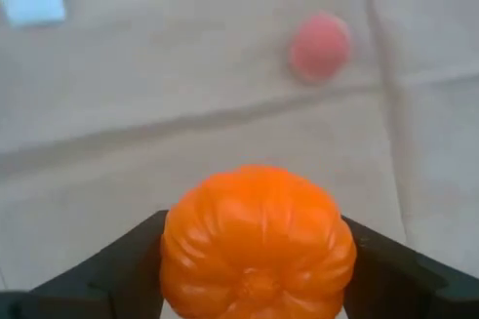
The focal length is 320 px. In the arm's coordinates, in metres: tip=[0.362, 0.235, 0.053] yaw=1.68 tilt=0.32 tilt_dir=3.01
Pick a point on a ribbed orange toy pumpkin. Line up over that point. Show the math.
Ribbed orange toy pumpkin: at (254, 255)
Where the gripper would land: (254, 227)
Gap right in the image ≈ -0.006 m
Gap up in the image ≈ 0.001 m
Image right, in the arm's axes = (cos(yaw), sin(yaw)) = (cos(1.68), sin(1.68)) = (-0.109, 0.994)
Image up, in the arm's axes = (-sin(yaw), cos(yaw)) = (-0.994, -0.109)
Move = gap right · image right + gap up · image up = -0.006 · (-0.109, 0.994) + 0.001 · (-0.994, -0.109) = (0.000, -0.006) m
Target = tip + move = (0.362, 0.235) + (0.000, -0.006) = (0.362, 0.229) m
Distance to move = √(0.000² + (-0.006)²) = 0.006 m
Lined up already (within 0.02 m)? 0.006 < 0.02, so yes
